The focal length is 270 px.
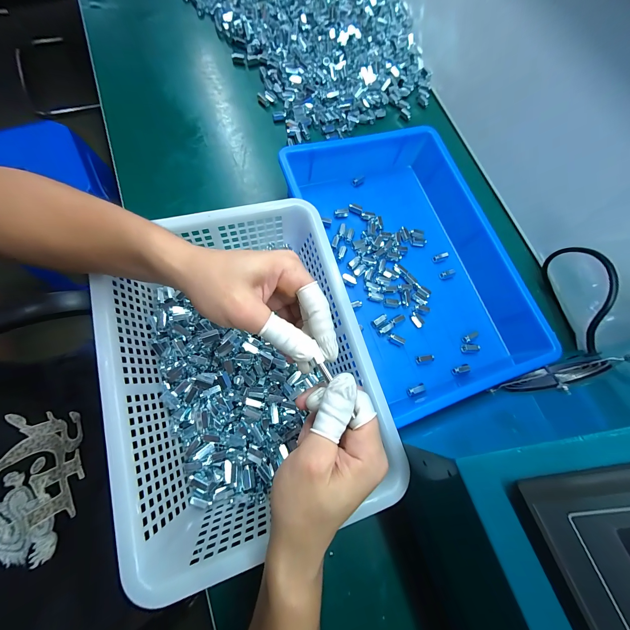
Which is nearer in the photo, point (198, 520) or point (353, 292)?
point (198, 520)

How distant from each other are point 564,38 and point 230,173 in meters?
0.502

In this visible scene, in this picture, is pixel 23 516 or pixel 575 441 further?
pixel 23 516

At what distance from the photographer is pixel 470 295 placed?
38.8 centimetres

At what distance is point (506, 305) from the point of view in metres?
0.366

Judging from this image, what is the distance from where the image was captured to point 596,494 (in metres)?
0.135

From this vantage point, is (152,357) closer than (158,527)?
No

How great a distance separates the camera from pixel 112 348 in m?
0.239

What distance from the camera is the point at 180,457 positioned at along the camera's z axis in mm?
277

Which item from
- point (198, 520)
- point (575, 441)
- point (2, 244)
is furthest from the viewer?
point (198, 520)

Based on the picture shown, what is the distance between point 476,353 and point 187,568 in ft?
1.247

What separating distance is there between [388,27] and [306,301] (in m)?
0.626

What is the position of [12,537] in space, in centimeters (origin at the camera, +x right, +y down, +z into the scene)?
(-22.8, 16.8, 20.2)

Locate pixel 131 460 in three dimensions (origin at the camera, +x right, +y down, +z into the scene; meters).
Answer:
(-0.152, 0.120, 0.220)

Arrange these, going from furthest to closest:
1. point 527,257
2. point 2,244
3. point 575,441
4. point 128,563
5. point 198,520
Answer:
point 527,257 > point 198,520 > point 2,244 > point 128,563 > point 575,441

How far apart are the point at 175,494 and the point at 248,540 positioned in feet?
0.291

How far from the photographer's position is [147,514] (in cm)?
21.9

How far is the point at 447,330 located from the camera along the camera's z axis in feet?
1.220

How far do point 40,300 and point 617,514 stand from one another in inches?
27.09

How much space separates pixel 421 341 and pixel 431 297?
6.7 centimetres

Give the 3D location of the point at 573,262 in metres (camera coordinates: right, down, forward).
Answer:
(0.348, -0.071, 0.358)

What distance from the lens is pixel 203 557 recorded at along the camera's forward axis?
211mm

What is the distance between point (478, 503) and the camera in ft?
0.524
